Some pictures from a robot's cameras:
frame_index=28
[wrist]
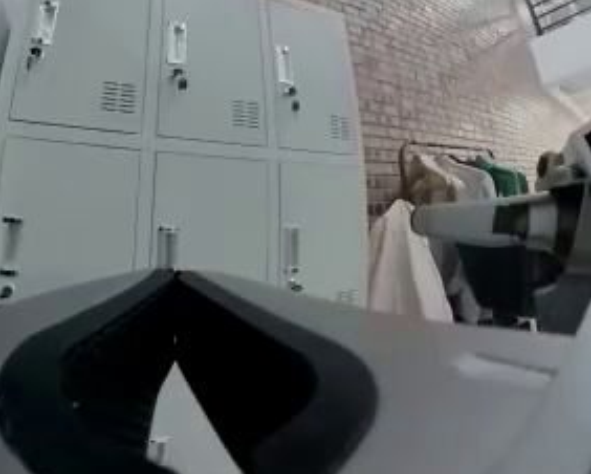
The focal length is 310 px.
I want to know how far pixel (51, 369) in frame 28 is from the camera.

Around 5.2 cm

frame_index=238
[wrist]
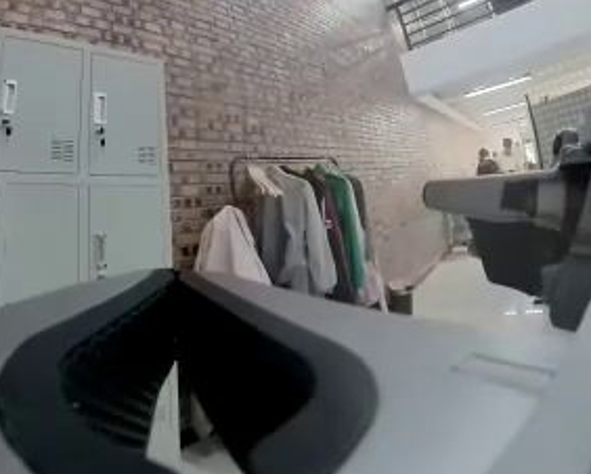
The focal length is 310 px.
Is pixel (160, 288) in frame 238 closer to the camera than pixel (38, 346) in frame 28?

No

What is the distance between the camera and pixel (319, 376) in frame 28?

Around 7.0 cm

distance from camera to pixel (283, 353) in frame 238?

Around 7.8 cm

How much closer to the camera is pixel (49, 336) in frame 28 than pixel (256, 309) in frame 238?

3.2 cm

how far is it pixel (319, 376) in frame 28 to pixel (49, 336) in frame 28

Around 5.7 cm

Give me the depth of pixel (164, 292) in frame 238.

Around 10.3 cm

